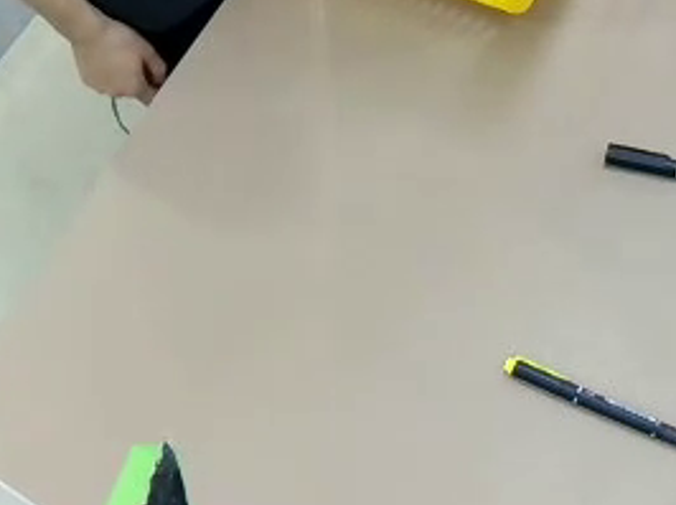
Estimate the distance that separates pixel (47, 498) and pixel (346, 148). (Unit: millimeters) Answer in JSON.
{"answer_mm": 316}
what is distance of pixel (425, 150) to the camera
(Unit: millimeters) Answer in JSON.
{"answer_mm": 635}
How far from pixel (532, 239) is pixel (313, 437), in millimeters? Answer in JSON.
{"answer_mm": 190}
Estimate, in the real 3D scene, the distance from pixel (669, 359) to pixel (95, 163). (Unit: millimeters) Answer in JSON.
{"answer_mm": 1436}
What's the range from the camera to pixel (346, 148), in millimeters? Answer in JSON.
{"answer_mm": 646}
